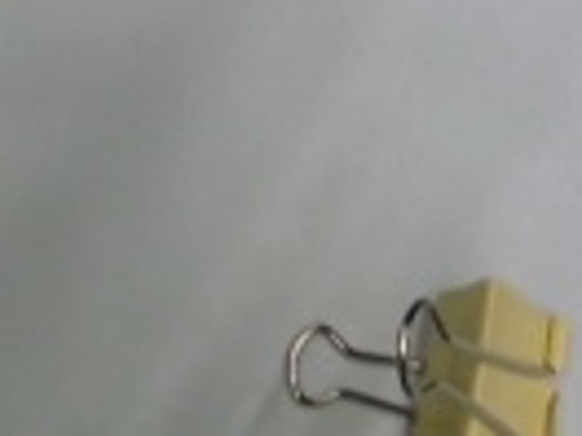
Operator: So is pixel (249, 332) further from the camera than 100 mm, would you say?
Robot: Yes.
Operator: For this image, is pixel (407, 160) less than 500 mm away from the camera?
Robot: Yes.
Operator: Give a pixel on the yellow clip, and its distance along the optical axis in millimetres.
Robot: (487, 402), 198 mm
